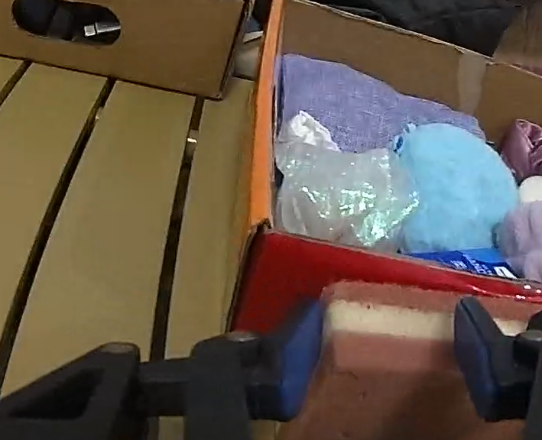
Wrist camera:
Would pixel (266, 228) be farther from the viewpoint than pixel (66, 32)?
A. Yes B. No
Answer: B
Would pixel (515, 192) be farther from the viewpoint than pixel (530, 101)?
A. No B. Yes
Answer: A
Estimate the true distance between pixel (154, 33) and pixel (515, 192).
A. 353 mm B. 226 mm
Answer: B
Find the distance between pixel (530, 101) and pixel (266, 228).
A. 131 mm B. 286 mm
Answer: B
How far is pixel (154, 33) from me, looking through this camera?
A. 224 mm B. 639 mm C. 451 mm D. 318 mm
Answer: D
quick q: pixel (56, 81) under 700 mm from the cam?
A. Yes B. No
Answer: A
